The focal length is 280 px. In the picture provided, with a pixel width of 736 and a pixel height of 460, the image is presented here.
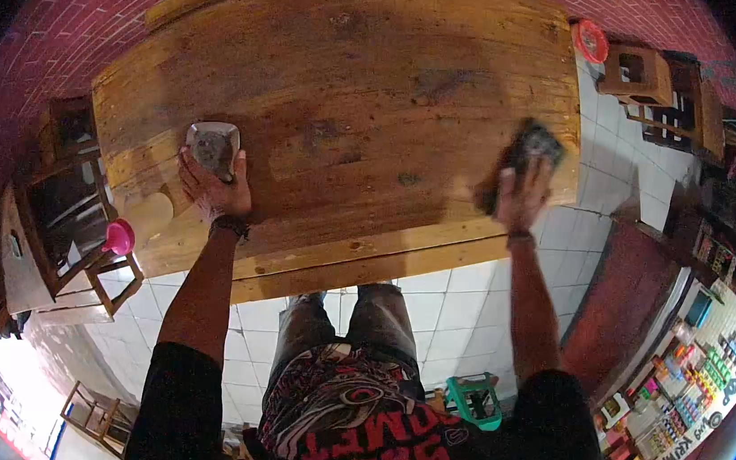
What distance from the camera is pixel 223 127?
1.337 feet

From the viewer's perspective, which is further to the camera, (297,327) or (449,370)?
(449,370)

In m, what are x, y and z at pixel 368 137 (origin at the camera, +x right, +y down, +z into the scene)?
(0.001, -0.160, 0.459)

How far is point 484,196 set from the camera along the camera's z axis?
0.516 m

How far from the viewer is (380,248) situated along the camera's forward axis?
2.641ft

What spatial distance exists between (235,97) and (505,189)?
0.539 metres

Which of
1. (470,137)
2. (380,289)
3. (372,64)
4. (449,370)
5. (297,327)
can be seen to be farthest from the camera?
(449,370)

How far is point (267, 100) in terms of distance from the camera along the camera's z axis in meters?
0.411

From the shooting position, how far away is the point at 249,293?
824 mm

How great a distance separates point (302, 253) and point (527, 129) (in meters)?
0.660

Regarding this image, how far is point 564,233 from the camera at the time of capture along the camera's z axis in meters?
1.466

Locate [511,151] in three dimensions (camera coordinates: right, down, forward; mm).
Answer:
(289, -165, 489)

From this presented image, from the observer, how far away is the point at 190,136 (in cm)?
39.7

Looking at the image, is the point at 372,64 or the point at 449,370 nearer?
the point at 372,64

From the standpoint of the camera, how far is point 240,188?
44.3 centimetres

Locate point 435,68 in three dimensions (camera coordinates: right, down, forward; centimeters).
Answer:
(12.1, -29.7, 42.9)

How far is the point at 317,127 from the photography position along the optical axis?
1.447 feet

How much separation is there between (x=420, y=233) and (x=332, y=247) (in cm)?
25.9

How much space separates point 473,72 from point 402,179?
0.259 metres

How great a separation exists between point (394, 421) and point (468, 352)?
1787 mm

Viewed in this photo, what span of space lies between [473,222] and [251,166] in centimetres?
63.7

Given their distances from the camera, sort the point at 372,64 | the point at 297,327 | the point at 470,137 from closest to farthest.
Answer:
the point at 372,64
the point at 470,137
the point at 297,327
